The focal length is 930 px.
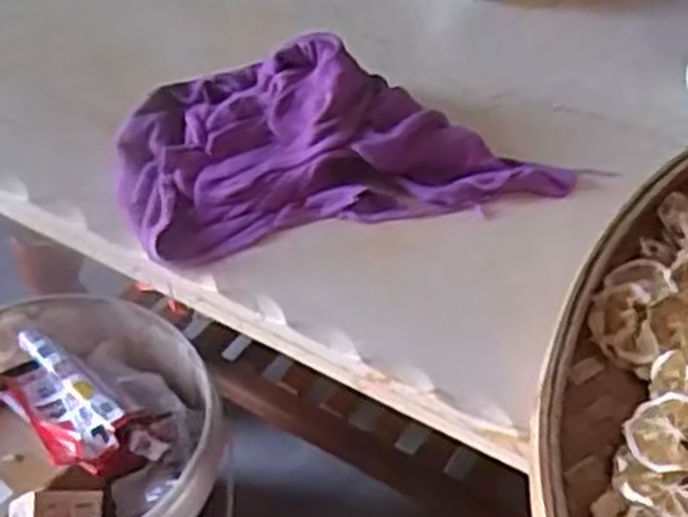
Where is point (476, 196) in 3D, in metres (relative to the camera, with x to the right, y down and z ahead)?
(0.092, -0.043, 0.644)

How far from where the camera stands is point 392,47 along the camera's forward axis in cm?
80.0

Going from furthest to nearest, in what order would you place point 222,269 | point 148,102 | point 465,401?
1. point 148,102
2. point 222,269
3. point 465,401

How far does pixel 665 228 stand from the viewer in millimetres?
609

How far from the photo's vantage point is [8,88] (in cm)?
75.9

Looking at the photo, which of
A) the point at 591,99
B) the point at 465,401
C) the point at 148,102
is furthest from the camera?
the point at 591,99

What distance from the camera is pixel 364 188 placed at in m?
0.634

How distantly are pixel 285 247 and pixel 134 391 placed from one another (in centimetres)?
27.2

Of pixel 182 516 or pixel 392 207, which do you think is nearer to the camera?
pixel 392 207

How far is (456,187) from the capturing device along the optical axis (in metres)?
0.643

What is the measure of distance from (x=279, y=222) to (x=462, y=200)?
0.128 meters

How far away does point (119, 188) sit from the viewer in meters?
0.654

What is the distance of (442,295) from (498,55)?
0.932ft

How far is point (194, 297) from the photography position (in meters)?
0.606

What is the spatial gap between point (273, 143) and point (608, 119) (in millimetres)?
272

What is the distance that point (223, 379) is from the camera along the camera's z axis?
1009 millimetres

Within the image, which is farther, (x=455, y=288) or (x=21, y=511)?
(x=21, y=511)

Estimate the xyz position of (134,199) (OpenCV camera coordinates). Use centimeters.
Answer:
(-14.3, -4.0, 63.4)

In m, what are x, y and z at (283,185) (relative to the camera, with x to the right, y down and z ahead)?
(-0.041, -0.050, 0.636)

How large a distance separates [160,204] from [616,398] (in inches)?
12.44

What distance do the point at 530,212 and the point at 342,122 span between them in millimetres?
146

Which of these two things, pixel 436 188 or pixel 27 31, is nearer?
pixel 436 188

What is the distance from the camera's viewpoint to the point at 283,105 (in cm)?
65.4
